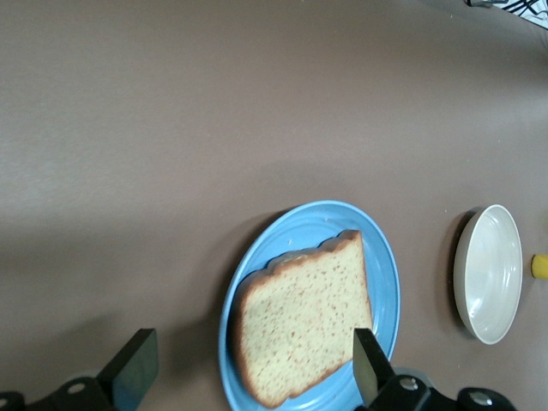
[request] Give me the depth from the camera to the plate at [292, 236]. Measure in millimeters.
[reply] Estimated at 279 mm.
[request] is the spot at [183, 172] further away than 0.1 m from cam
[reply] yep
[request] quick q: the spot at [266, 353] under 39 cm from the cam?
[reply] yep
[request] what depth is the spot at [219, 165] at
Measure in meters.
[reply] I'd estimate 0.250 m.
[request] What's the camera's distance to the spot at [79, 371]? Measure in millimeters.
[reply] It's roughly 193 mm from the lens.
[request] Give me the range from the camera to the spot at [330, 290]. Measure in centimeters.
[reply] The spot at [330, 290] sits about 27.9 cm away.
